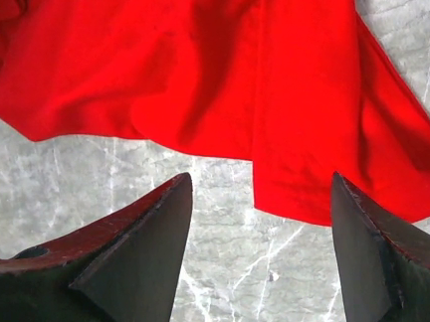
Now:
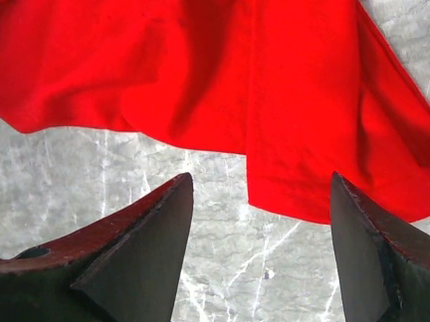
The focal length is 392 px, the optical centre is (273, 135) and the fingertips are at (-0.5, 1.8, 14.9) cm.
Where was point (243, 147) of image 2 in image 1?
[249, 153]
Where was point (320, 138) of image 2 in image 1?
[323, 144]
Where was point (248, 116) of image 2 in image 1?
[254, 124]
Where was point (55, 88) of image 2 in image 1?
[67, 98]
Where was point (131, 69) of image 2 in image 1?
[142, 79]
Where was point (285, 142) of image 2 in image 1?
[289, 148]
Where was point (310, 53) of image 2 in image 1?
[313, 63]
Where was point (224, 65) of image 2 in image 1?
[231, 75]
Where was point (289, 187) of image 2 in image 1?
[294, 191]
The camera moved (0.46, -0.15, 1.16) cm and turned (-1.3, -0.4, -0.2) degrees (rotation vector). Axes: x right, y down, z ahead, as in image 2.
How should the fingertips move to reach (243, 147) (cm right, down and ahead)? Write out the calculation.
In image 1: (249, 153)
Lens distortion: small
With the camera's turn undone = (249, 153) rotated by (1.3, 0.4, 0.2) degrees = (252, 144)
Parallax in x = 252 − 243 = 9 px, too small to triangulate
Estimated depth ≈ 24.6 cm
Right of the camera = (x − centre x) × depth ÷ focal length = (243 − 273) × 24.6 ÷ 392 = -1.9 cm
Down from the camera = (y − centre y) × depth ÷ focal length = (147 − 135) × 24.6 ÷ 392 = 0.8 cm
From the fingertips = (right, down, depth) − fingertips = (-1.9, 0.8, 24.6) − (-0.5, 1.8, 14.9) = (-1.4, -1.0, 9.7) cm
Between the fingers? no
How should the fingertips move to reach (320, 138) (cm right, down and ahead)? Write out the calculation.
In image 1: (323, 144)
Lens distortion: small
With the camera's turn undone = (323, 144) rotated by (1.3, 0.4, 0.2) degrees = (326, 135)
Parallax in x = 326 − 320 = 6 px, too small to triangulate
Estimated depth ≈ 21.3 cm
Right of the camera = (x − centre x) × depth ÷ focal length = (320 − 273) × 21.3 ÷ 392 = 2.6 cm
Down from the camera = (y − centre y) × depth ÷ focal length = (138 − 135) × 21.3 ÷ 392 = 0.2 cm
From the fingertips = (right, down, depth) − fingertips = (2.6, 0.2, 21.3) − (-0.5, 1.8, 14.9) = (3.1, -1.6, 6.4) cm
Between the fingers? no
